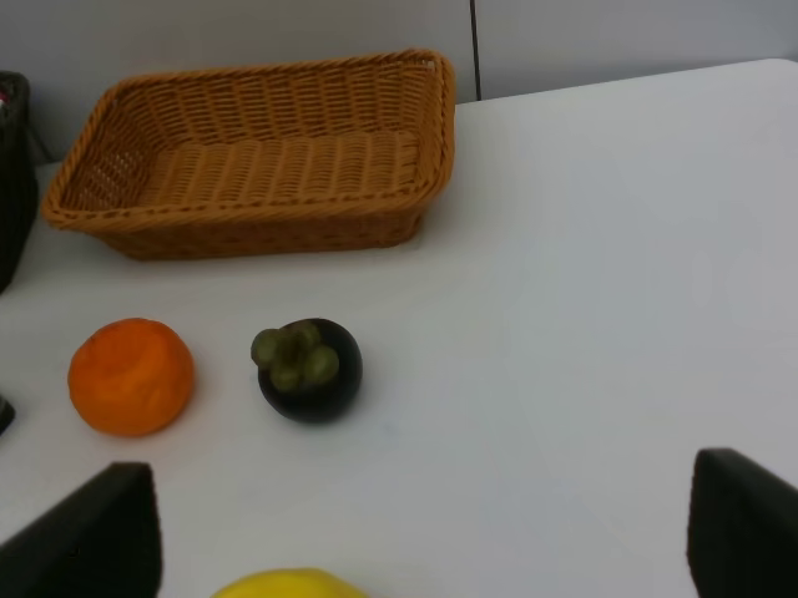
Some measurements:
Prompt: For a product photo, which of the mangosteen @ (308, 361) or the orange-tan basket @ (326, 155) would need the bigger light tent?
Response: The orange-tan basket.

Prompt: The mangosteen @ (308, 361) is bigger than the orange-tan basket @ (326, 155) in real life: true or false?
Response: False.

